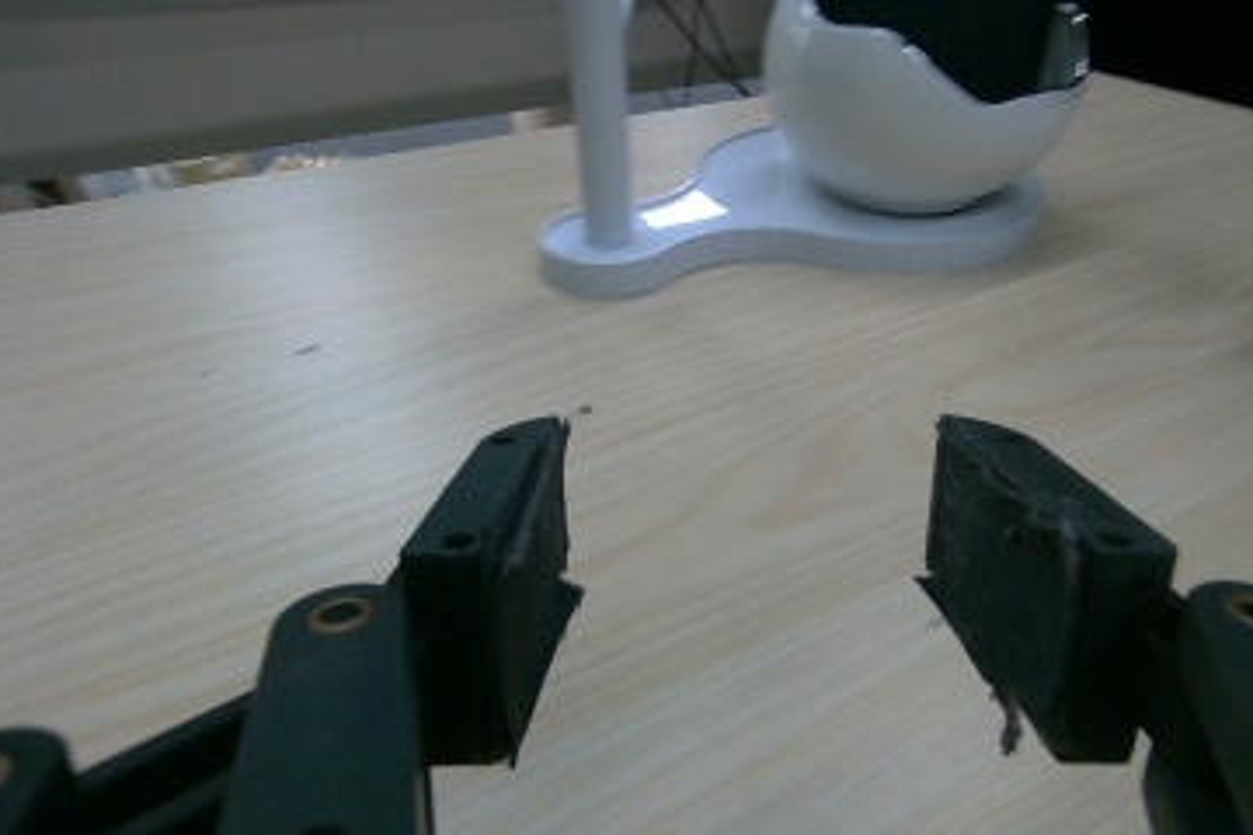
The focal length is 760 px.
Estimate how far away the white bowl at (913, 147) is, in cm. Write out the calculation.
Actual span ≈ 11.7 cm
Opposite edges: (771, 98), (1062, 128)
Apparent span = √((1062 - 771)² + (128 - 98)²) = 293 px
Depth = focal length · actual span / apparent span = 760 · 11.7 / 293 = 30.3 cm
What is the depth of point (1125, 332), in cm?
28.6
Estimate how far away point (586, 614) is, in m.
0.18
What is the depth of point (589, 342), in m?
0.28
